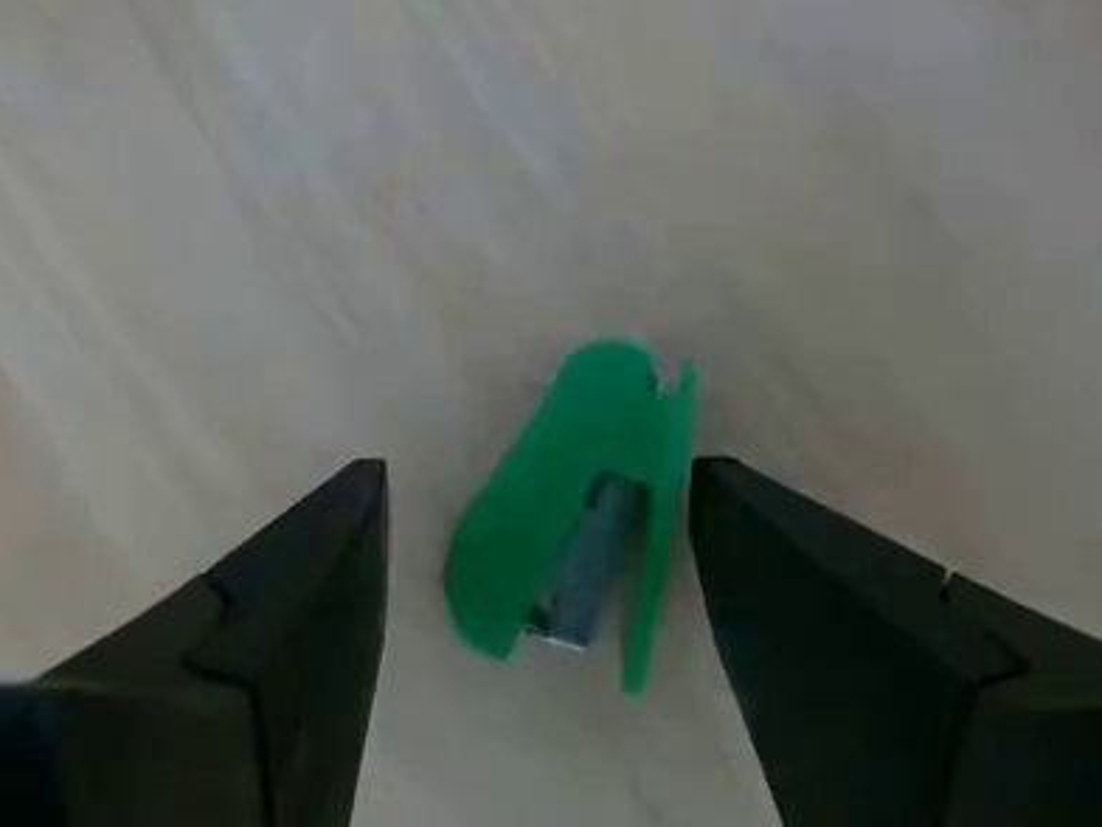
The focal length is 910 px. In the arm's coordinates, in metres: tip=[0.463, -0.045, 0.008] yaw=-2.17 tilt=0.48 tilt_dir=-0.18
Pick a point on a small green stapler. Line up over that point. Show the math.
Small green stapler: at (572, 513)
Where the gripper would land: (538, 487)
Offset right in the image ≈ 0.004 m
Offset up in the image ≈ -0.003 m
Image right, in the arm's axes = (cos(yaw), sin(yaw)) = (cos(-2.17), sin(-2.17)) = (-0.564, -0.826)
Image up, in the arm's axes = (-sin(yaw), cos(yaw)) = (0.826, -0.564)
Move = offset right · image right + offset up · image up = 0.004 · (-0.564, -0.826) + (-0.003) · (0.826, -0.564) = (-0.005, -0.002) m
Goal = tip + move = (0.463, -0.045) + (-0.005, -0.002) = (0.458, -0.047) m
Distance to move = √((-0.005)² + (-0.002)²) = 0.005 m
Lined up already (within 0.02 m)? 0.005 < 0.02, so yes
